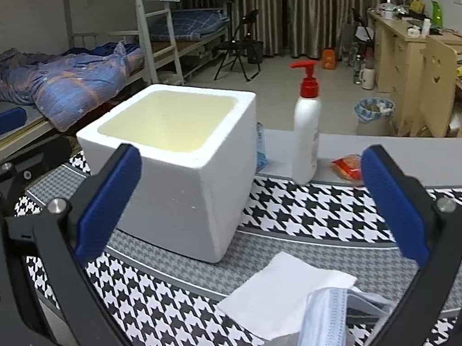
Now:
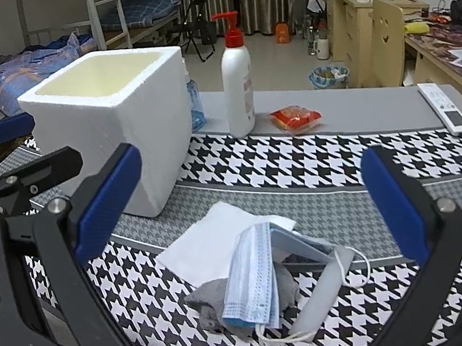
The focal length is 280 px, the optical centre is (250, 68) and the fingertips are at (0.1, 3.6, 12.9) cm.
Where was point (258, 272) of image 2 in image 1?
[329, 331]
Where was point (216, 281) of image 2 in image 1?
[285, 336]
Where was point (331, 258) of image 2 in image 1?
[384, 313]
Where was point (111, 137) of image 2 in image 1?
[188, 194]
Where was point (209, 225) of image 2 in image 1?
[272, 276]
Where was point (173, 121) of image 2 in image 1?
[243, 171]
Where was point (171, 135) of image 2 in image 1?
[240, 184]
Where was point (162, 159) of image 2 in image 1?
[229, 208]
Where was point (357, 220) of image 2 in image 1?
[409, 276]
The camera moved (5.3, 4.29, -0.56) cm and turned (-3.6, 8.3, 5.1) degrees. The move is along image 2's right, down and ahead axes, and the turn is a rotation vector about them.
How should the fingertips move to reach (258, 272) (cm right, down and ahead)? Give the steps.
In image 1: (329, 331)
Lens distortion: too large to triangulate
Estimated depth ≈ 16.3 cm
Right of the camera ≈ 0.6 cm
Down from the camera ≈ 14.9 cm
From the fingertips = (right, down, depth) − fingertips = (0.6, 14.9, 16.3) − (0.1, 3.6, 12.9) = (0.5, 11.3, 3.4) cm
Between the fingers? no
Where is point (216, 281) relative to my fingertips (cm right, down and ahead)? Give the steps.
In image 1: (285, 336)
Lens distortion: too large to triangulate
Estimated depth ≈ 17.3 cm
Right of the camera ≈ -2.7 cm
Down from the camera ≈ 17.0 cm
From the fingertips = (right, down, depth) − fingertips = (-2.7, 17.0, 17.3) − (0.1, 3.6, 12.9) = (-2.8, 13.4, 4.4) cm
Between the fingers? no
